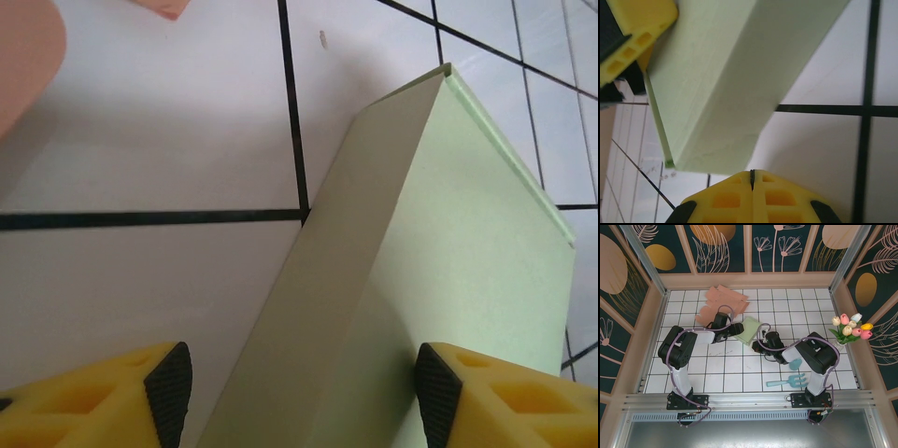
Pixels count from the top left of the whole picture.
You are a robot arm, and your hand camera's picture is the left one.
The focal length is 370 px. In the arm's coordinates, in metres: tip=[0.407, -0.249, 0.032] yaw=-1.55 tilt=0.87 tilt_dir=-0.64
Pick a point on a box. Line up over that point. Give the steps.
Box: pixel (467, 232)
Going straight down, the gripper lands at: (302, 360)
Error right in the picture ≈ 0.052 m
Error up in the picture ≈ 0.035 m
Picture right, in the arm's axes = (cos(yaw), sin(yaw)) = (cos(-1.55), sin(-1.55)) = (0.021, -1.000)
Picture up, in the arm's axes = (-sin(yaw), cos(yaw)) = (1.000, 0.021)
Move = error right · picture right + error up · picture up = 0.052 · (0.021, -1.000) + 0.035 · (1.000, 0.021) = (0.036, -0.051) m
Goal = tip + move = (0.407, -0.249) + (0.036, -0.051) = (0.443, -0.300) m
Length of the move = √(0.036² + (-0.051)²) = 0.062 m
Lined up before the move (within 0.02 m)? 0.062 ≥ 0.02, so no
